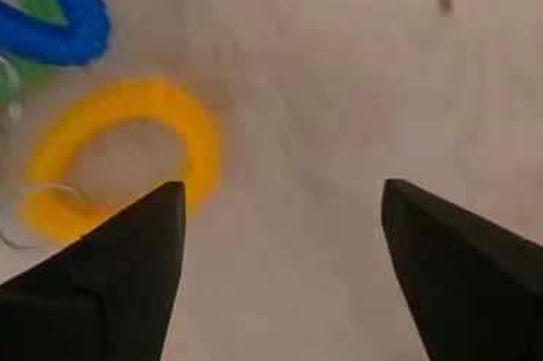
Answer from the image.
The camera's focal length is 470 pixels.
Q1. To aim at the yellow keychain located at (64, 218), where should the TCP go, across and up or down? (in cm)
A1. Left: 6 cm / down: 1 cm.

